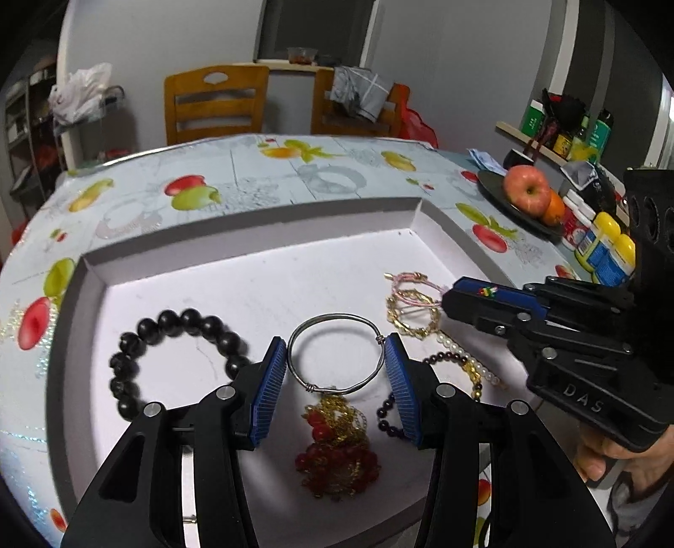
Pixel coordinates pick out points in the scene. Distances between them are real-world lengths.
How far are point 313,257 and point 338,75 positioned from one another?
98.7 cm

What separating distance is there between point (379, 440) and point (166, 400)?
113 mm

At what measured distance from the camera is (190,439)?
6.1 centimetres

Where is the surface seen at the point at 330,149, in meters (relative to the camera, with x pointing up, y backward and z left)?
(0.214, -0.391, 0.011)

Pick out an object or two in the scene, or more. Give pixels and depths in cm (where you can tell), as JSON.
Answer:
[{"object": "apple", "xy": [527, 190], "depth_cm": 30.4}, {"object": "white tray", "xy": [253, 249], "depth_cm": 18.6}, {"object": "gold chain ring", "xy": [411, 312]}, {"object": "silver wire bangle", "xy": [336, 325]}, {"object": "black bead bracelet", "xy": [169, 321]}, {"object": "dark purple bead bracelet", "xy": [447, 356]}]

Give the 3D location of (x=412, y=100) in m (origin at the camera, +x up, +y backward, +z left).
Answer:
(0.951, -1.112, -0.403)

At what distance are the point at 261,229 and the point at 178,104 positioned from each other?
981 mm

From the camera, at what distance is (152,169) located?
27.6cm

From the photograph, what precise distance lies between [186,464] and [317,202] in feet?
0.61

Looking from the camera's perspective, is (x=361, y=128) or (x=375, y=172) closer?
(x=375, y=172)

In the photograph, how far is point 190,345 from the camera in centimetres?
13.0

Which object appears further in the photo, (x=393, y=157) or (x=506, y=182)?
(x=393, y=157)

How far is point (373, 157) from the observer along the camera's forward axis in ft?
1.30

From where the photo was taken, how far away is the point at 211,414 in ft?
0.21

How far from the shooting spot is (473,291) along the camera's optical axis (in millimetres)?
128

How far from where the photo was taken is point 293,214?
0.605 feet

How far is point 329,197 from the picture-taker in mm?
274

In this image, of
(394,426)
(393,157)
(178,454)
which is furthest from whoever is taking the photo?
(393,157)
